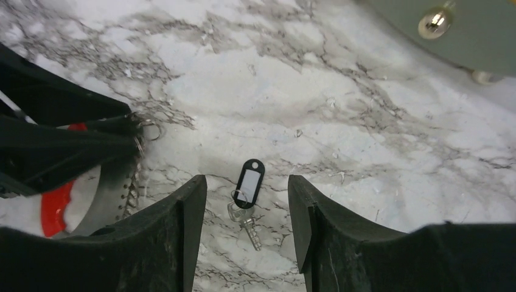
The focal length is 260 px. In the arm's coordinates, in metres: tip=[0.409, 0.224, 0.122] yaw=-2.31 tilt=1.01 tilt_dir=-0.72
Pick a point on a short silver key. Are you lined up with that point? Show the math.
Short silver key: pixel (250, 229)
Going straight down, the gripper lands at: (255, 181)
Gap right in the picture ≈ -0.005 m
Gap up in the picture ≈ -0.045 m
Picture right, in the arm's axes = (cos(yaw), sin(yaw)) = (cos(-2.31), sin(-2.31)) = (-0.674, -0.739)
Picture up, in the arm's axes = (-sin(yaw), cos(yaw)) = (0.739, -0.674)
Move = gap right × picture right + gap up × picture up = -0.005 × (-0.674, -0.739) + (-0.045) × (0.739, -0.674) = (-0.030, 0.034) m
New position = tip + move = (0.409, 0.224) + (-0.030, 0.034) = (0.379, 0.258) m
Distance to move = √((-0.030)² + 0.034²) = 0.045 m
Lined up (within 0.02 m)? 0.045 ≥ 0.02, so no
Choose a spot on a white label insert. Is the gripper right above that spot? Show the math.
White label insert: pixel (247, 181)
Going straight down, the gripper lands at: (255, 181)
Gap right in the picture ≈ -0.007 m
Gap up in the picture ≈ 0.000 m
Picture right, in the arm's axes = (cos(yaw), sin(yaw)) = (cos(-2.31), sin(-2.31)) = (-0.674, -0.739)
Picture up, in the arm's axes = (-sin(yaw), cos(yaw)) = (0.739, -0.674)
Move = gap right × picture right + gap up × picture up = -0.007 × (-0.674, -0.739) + 0.000 × (0.739, -0.674) = (0.005, 0.005) m
New position = tip + move = (0.409, 0.224) + (0.005, 0.005) = (0.414, 0.229) m
Distance to move = √(0.005² + 0.005²) = 0.007 m
Lined up (within 0.02 m)? 0.007 < 0.02, so yes
